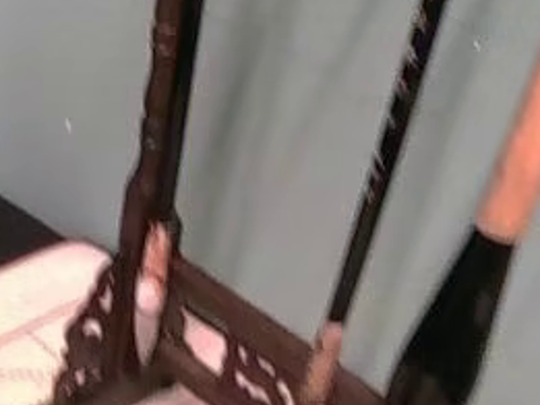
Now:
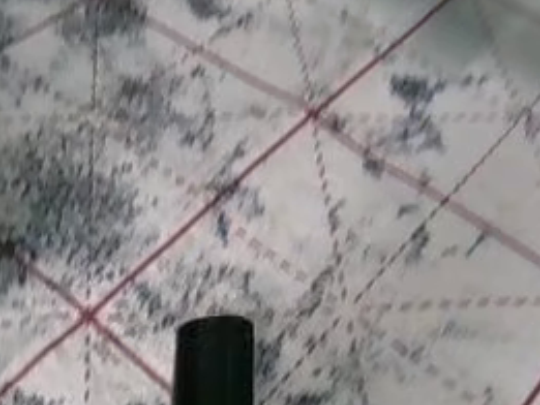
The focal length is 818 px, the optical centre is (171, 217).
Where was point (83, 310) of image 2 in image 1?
out of view
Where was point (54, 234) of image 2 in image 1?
out of view
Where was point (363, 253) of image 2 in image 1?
out of view
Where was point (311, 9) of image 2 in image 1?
out of view
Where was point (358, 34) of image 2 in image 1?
out of view
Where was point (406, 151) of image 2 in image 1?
out of view
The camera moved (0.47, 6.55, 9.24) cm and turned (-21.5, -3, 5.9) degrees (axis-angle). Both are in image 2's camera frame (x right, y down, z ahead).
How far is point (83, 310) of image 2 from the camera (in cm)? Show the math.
Same point in image 1: out of view, so can't triangulate
Depth by eye ≈ 21.9 cm
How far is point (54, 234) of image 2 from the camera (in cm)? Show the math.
Same point in image 1: out of view, so can't triangulate
Depth by eye ≈ 23.3 cm
